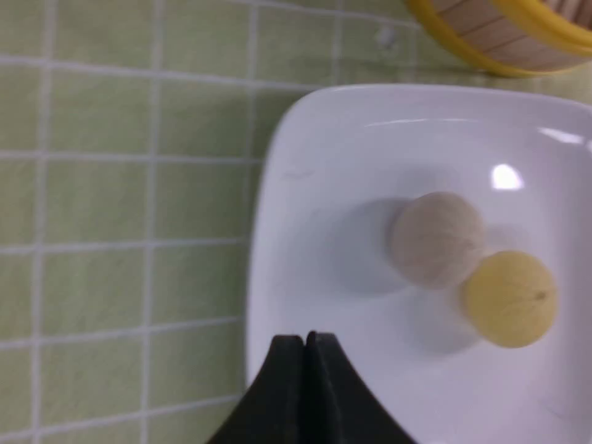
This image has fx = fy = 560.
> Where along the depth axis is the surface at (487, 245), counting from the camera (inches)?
13.5 inches
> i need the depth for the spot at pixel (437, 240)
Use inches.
11.3 inches
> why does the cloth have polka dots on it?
it doesn't, it has a grid of pale lines
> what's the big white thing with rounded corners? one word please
plate
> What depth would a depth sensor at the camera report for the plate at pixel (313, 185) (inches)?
11.7 inches
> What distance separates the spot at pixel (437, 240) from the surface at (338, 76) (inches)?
4.1 inches
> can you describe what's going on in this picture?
two small round things, one yellow and one pale beige, sit close together on a white surface with rounded corners. it rests on a green cloth with a pale grid pattern, and part of a round yellowish container shows at the top. a dark pointed gripper pokes in from the bottom.
